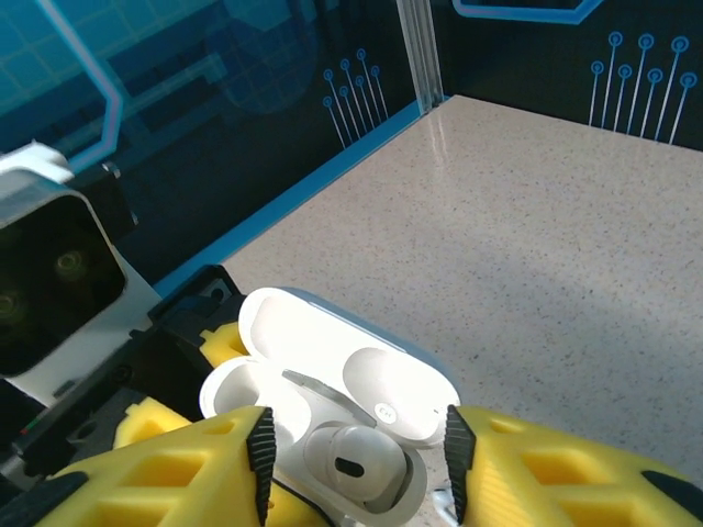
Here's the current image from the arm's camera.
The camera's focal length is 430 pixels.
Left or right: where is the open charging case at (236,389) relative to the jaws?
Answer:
left
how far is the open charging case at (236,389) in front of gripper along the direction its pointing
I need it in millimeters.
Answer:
about 18 mm
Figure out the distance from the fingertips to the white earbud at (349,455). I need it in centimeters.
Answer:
about 0.7 cm
